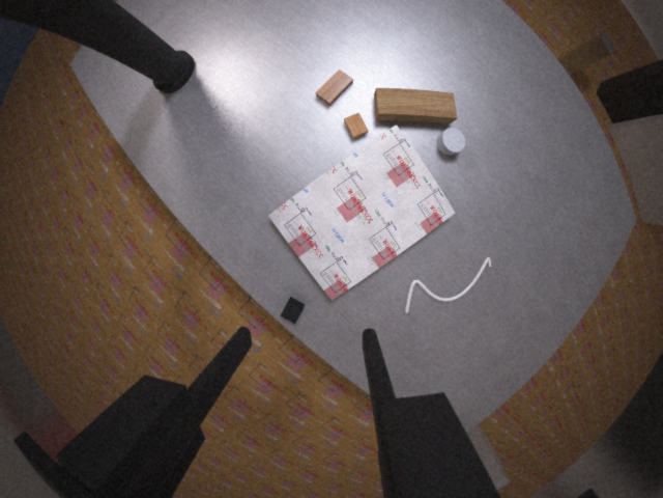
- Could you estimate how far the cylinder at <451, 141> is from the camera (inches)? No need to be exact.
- 13 inches from the camera.
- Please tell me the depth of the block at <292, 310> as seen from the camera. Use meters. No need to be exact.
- Somewhere near 0.39 meters.
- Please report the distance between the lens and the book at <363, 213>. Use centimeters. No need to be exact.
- Roughly 37 centimeters.
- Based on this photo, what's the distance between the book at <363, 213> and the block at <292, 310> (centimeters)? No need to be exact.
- Approximately 18 centimeters.
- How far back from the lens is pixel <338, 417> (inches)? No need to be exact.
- 49 inches from the camera.
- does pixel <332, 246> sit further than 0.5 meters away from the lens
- no
